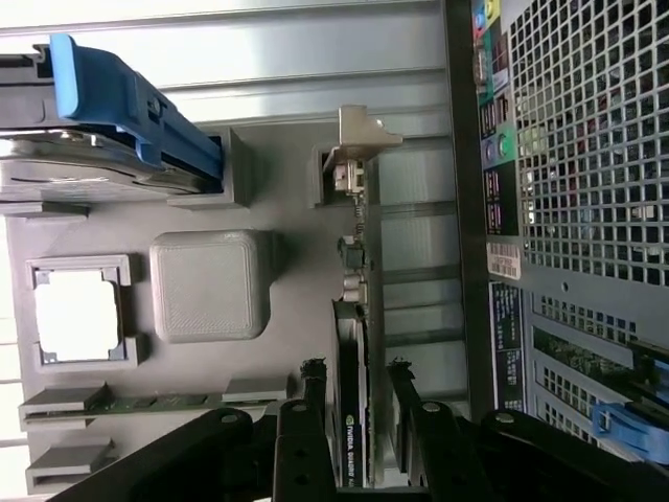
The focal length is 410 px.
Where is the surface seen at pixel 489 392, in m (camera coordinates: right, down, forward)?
(0.093, 0.082, 0.244)

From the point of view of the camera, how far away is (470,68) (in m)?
0.227

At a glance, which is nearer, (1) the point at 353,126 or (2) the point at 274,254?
(1) the point at 353,126

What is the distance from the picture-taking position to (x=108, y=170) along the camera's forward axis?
12.9 centimetres

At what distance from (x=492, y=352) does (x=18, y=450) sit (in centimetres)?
30.1

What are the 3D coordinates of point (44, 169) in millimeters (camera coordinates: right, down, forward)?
(-84, -25, 119)

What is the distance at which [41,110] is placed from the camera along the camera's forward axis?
3.57 inches

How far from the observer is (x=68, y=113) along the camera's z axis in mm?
82

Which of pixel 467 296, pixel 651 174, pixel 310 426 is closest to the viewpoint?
pixel 310 426

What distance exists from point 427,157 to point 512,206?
0.215ft

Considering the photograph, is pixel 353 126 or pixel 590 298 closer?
pixel 353 126

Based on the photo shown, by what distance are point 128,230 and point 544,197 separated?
8.69 inches

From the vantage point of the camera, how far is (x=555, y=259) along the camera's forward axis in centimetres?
17.2

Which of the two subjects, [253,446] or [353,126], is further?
[353,126]

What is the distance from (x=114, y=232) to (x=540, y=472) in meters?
0.238

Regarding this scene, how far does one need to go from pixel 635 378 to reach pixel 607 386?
0.069 feet

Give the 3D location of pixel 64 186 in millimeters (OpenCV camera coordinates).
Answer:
(-101, -26, 152)

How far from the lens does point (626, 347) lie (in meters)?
0.134

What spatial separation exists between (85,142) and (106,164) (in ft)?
0.046

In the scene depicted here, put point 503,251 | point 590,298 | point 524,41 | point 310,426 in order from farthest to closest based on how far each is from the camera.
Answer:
point 503,251 > point 524,41 > point 590,298 > point 310,426

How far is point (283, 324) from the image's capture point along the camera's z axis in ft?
0.815

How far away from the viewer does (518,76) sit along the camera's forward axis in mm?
184

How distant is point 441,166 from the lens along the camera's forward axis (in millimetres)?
248
